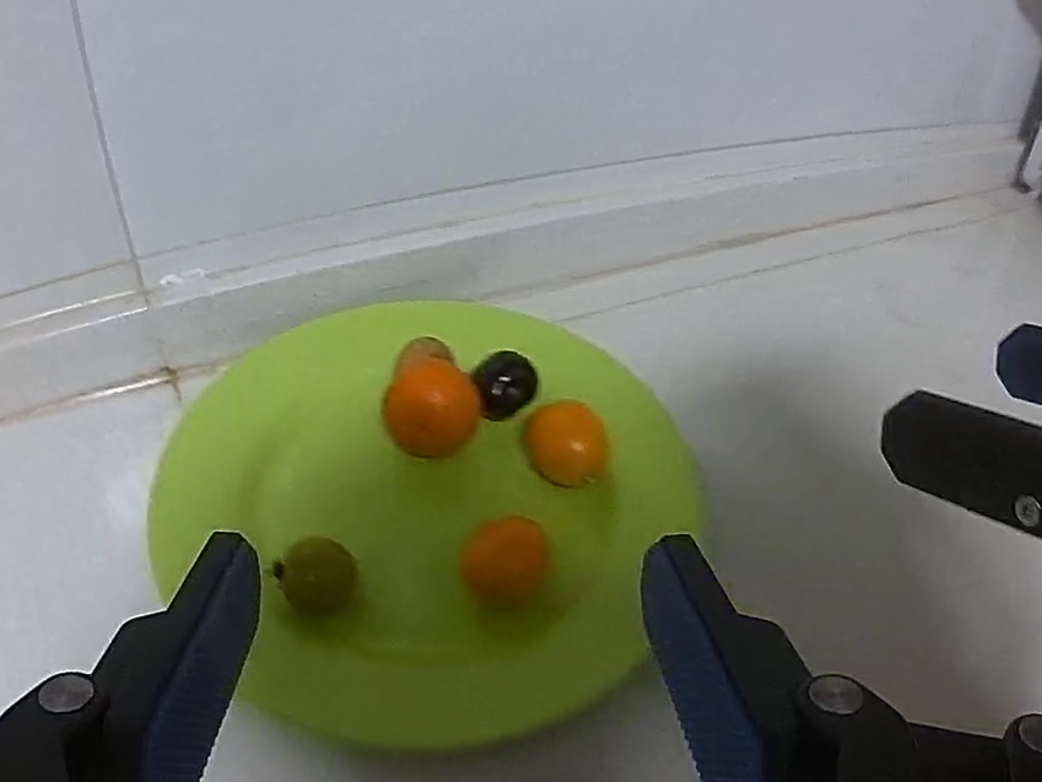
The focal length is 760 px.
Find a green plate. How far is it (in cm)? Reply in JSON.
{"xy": [212, 490], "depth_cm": 29.1}
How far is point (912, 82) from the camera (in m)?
0.44
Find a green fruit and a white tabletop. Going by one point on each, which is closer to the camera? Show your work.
Green fruit: pixel (316, 573), depth ≈ 25.2 cm
White tabletop: pixel (887, 381), depth ≈ 36.0 cm
Compare the depths: 25.2 < 36.0
Closer to the camera: green fruit
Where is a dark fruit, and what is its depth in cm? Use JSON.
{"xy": [505, 383], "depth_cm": 32.0}
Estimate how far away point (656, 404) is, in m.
0.32
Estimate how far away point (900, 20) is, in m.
0.40
